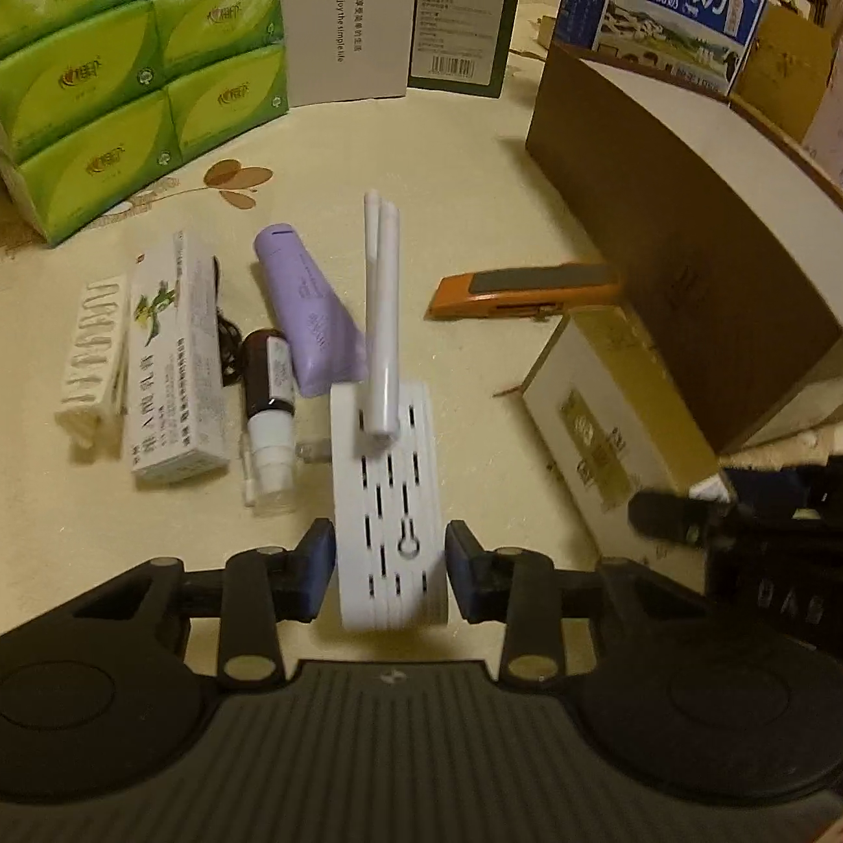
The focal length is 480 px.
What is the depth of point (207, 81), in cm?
31.3
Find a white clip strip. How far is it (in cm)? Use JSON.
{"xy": [93, 379], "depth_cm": 18.7}
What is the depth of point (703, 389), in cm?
23.9
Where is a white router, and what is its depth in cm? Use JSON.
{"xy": [381, 431], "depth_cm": 13.1}
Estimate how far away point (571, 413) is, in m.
0.203
